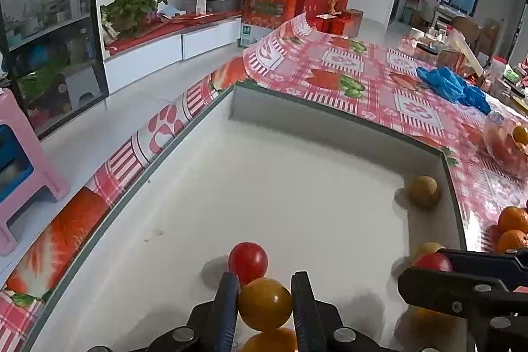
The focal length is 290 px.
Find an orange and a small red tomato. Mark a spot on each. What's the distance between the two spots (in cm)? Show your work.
Orange: pixel (508, 219), depth ≈ 20.1 cm
Small red tomato: pixel (246, 261), depth ≈ 14.8 cm
Offset in the image plane ≈ 24.4 cm
Depth offset = 20.1 − 14.8 = 5.3 cm
Straight-line distance = √(offset in the image plane² + depth offset²) = √(24.4² + 5.3²) = 25.0 cm
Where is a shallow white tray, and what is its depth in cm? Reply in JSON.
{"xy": [298, 178], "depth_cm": 22.6}
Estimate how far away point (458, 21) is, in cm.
325.3
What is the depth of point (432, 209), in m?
0.22
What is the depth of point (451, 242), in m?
0.17
